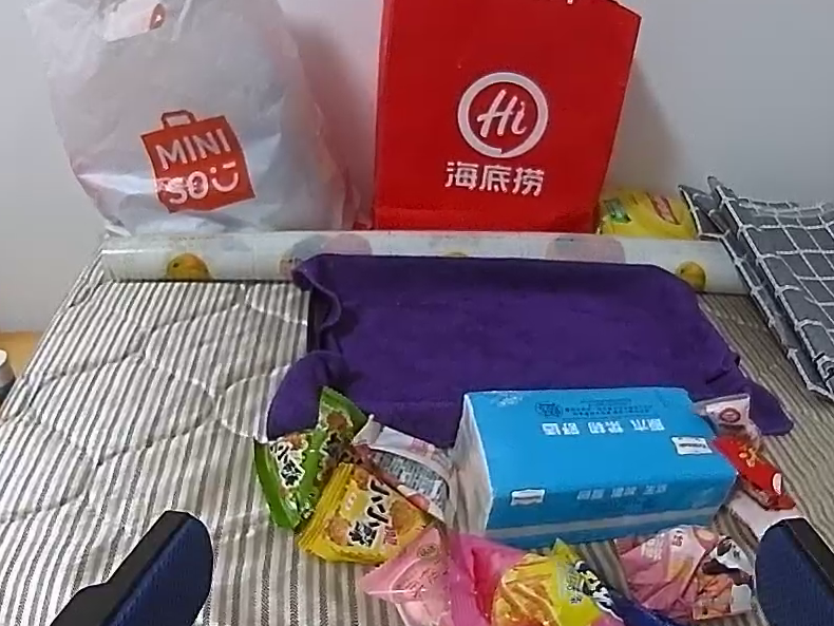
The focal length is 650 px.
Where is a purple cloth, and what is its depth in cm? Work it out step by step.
Location: (404, 337)
Edge pixels: (308, 347), (737, 360)
Size in pixels = sqrt((737 - 308)^2 + (360 - 347)^2) = 429 px
True size: about 34.3 cm
Depth = focal length * true size / size in pixels = 650 * 34.3 / 429 = 52.0 cm
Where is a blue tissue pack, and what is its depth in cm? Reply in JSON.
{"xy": [574, 466], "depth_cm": 35.6}
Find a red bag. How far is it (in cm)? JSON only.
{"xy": [498, 80], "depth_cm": 56.9}
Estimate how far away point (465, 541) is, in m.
0.327
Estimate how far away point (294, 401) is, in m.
0.405
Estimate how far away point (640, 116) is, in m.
0.726
